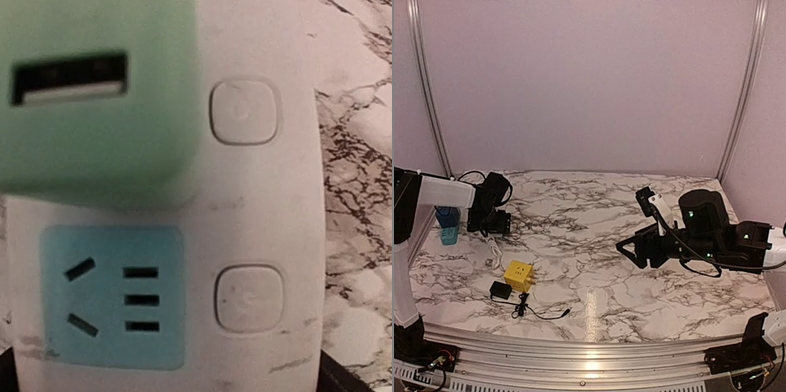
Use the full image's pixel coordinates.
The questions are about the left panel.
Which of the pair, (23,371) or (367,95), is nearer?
(23,371)

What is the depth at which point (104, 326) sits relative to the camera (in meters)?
0.07

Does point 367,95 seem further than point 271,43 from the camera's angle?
Yes

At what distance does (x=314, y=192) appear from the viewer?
0.07m

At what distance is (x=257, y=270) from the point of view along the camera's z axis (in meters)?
0.07

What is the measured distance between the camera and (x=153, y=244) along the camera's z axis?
0.230 ft

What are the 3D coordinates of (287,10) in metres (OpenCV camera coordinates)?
(0.024, -0.046, 0.075)

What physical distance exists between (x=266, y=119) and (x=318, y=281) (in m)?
0.04

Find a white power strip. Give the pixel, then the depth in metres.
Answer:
(263, 246), 0.071 metres

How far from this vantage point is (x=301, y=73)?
74 millimetres

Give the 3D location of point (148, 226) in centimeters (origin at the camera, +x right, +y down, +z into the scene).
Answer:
(-1.0, 0.6, 7.0)

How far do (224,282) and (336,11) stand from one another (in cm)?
10.3

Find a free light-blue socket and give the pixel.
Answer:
[112,296]

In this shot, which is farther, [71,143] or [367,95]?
[367,95]

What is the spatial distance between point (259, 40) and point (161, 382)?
0.268 ft

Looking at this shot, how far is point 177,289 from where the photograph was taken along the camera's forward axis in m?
0.07

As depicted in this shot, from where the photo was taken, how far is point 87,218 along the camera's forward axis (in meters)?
0.07

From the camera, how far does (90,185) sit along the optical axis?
0.04 meters

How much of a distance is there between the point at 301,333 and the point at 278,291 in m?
0.01

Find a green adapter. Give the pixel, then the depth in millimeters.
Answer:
(82, 74), 43 millimeters
